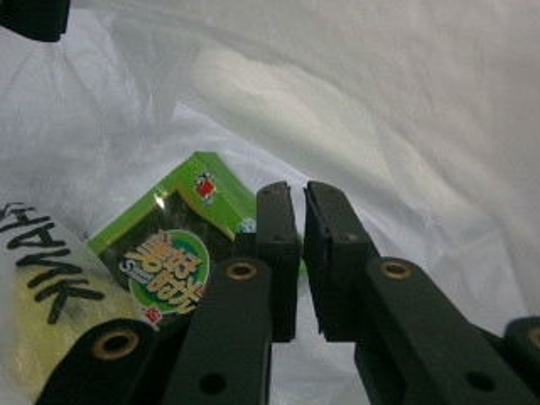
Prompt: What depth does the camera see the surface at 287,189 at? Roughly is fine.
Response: ~5 inches.

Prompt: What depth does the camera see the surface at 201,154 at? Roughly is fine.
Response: ~10 inches.

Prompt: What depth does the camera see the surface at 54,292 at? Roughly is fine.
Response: ~8 inches.

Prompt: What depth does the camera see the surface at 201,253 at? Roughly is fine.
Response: ~9 inches.

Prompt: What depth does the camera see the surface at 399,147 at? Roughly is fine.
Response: ~10 inches.

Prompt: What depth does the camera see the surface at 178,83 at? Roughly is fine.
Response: ~13 inches.

